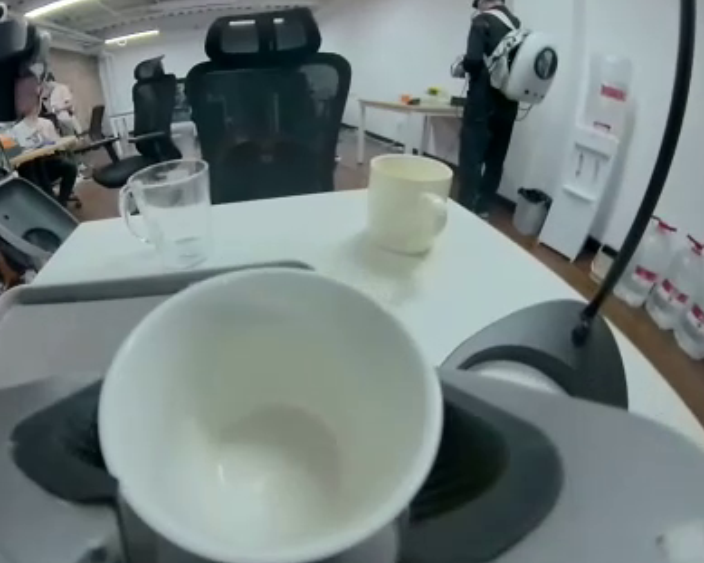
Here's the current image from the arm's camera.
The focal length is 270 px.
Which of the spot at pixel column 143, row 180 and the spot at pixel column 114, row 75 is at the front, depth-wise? The spot at pixel column 143, row 180.
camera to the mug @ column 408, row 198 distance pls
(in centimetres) I'd estimate 26 cm.
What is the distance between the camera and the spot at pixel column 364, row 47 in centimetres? Roughly 317 cm.
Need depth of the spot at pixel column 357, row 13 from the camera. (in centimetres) Roughly 295 cm from the viewpoint.
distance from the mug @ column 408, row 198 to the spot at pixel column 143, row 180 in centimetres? approx 27 cm
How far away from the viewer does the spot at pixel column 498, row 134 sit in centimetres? I'd say 159 cm.
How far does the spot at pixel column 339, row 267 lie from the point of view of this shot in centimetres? Around 28 cm.
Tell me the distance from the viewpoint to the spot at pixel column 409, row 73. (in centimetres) About 276 cm from the camera.
